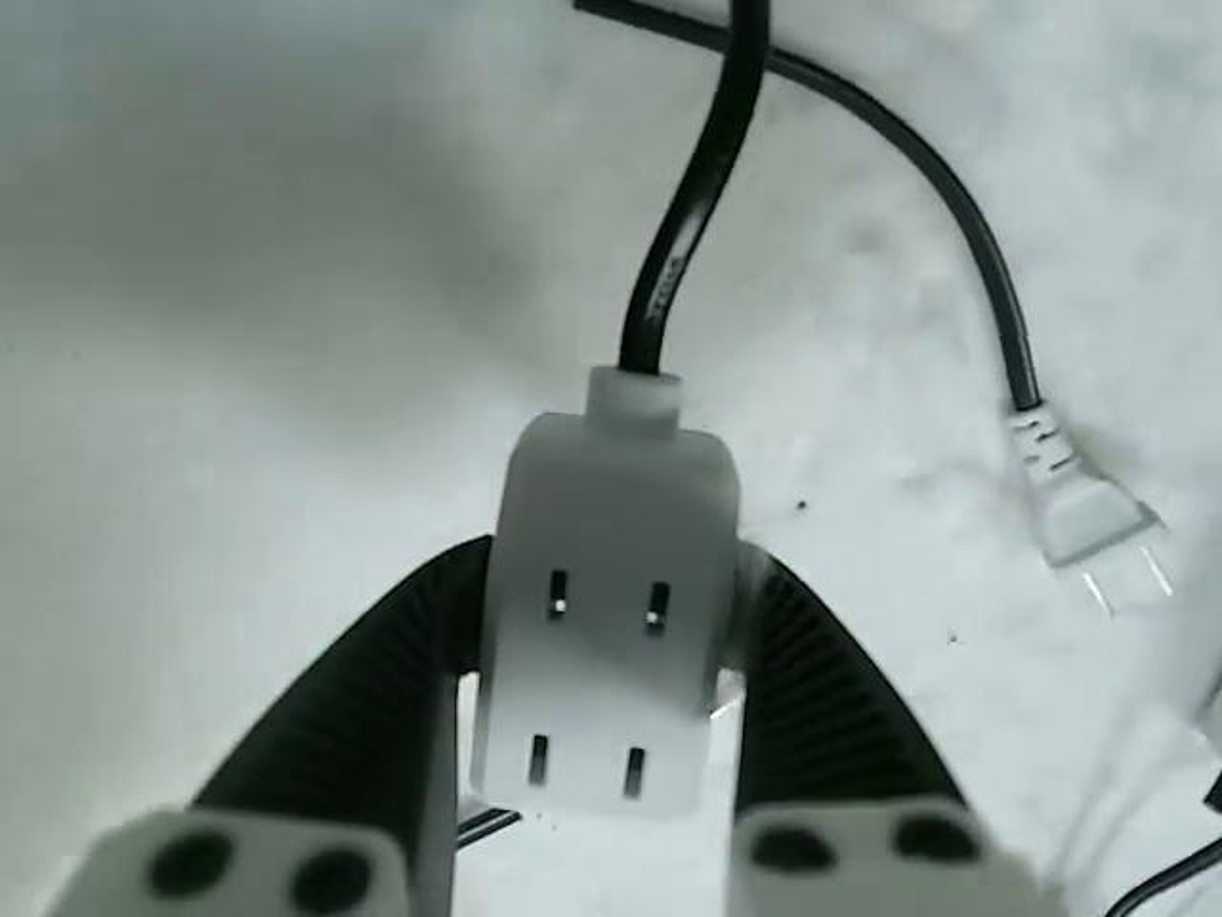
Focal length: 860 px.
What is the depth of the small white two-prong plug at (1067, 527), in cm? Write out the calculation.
True span ≈ 2.6 cm
Edges: (1042, 552), (1115, 481)
Span in pixels = √((1115 - 1042)² + (552 - 481)²) = 102 px
Depth = focal length × true span / span in pixels = 860 × 2.6 / 102 = 21.9 cm
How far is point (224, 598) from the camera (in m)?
0.15
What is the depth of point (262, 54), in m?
0.14
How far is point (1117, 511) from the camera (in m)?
0.22
